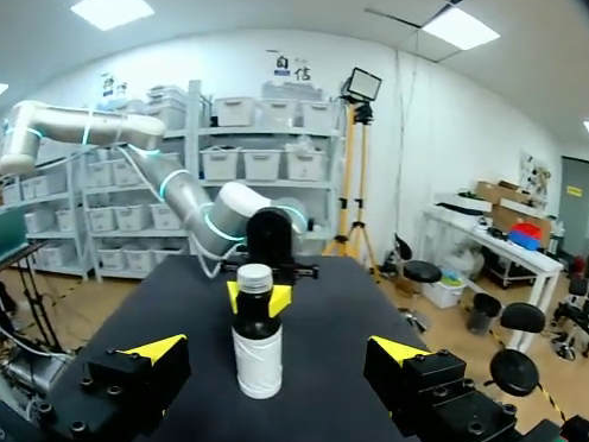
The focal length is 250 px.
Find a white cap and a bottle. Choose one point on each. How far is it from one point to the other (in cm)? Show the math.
White cap: at (254, 276), depth ≈ 27.6 cm
Bottle: at (257, 330), depth ≈ 28.7 cm
Difference in the image plane ≈ 6.7 cm
Depth difference = 28.7 - 27.6 = 1.1 cm
Straight-line distance = sqrt(difference in the image plane^2 + depth difference^2) = sqrt(6.7^2 + 1.1^2) = 6.8 cm
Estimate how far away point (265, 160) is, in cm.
178.0
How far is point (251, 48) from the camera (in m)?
1.849
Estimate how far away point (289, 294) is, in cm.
31.3
